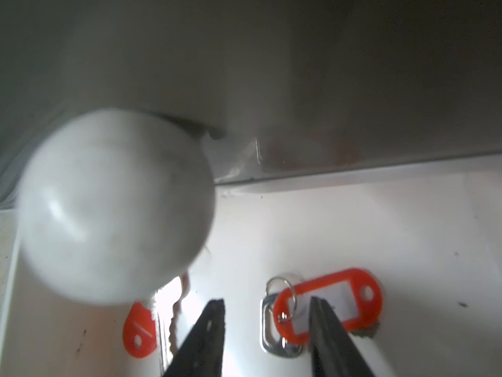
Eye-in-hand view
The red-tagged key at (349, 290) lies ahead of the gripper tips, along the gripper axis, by 2.2 cm.
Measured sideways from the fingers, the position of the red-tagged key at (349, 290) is 4.1 cm right.
